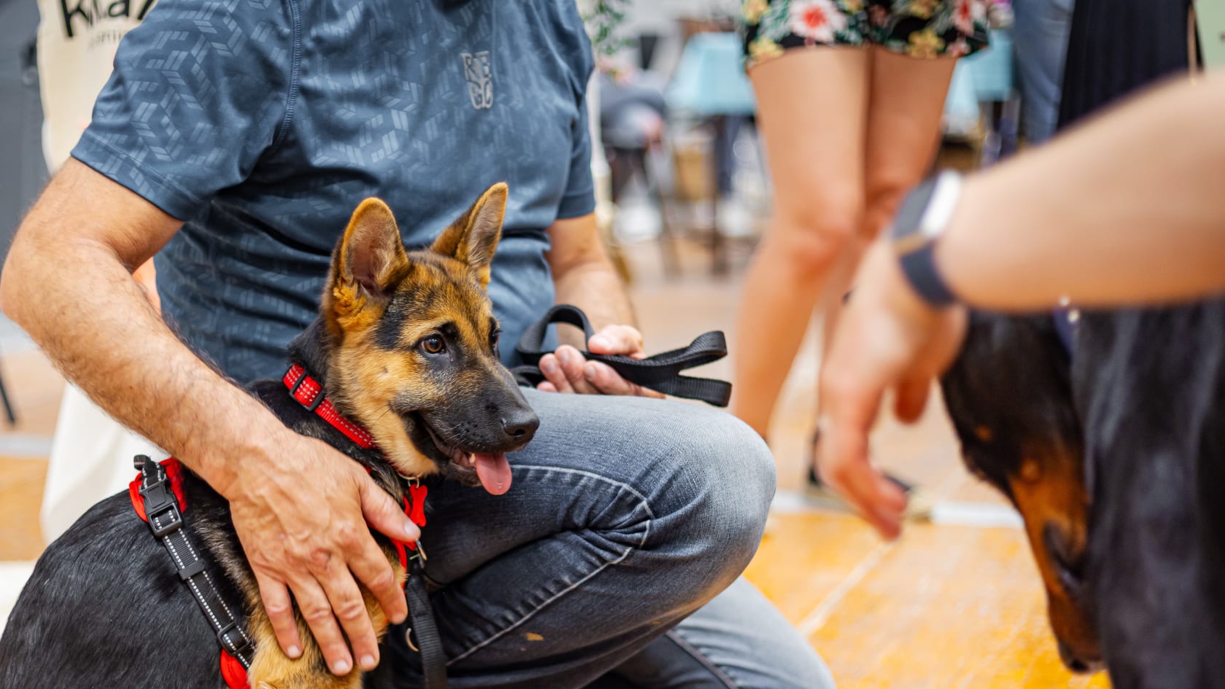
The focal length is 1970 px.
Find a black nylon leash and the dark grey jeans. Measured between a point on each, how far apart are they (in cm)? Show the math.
Black nylon leash: at (633, 367), depth ≈ 165.2 cm
Dark grey jeans: at (615, 605), depth ≈ 159.8 cm
Gap in the image plane ≈ 19.8 cm
Depth gap = 165.2 - 159.8 = 5.4 cm
Distance = √(gap in the image plane² + depth gap²) = √(19.8² + 5.4²) = 20.5 cm
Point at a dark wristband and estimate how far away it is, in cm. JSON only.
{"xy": [925, 236], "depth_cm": 104.5}
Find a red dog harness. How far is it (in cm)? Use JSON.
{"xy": [199, 581], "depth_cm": 147.8}
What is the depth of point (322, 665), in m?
1.48
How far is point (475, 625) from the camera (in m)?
1.64
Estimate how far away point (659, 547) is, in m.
1.58
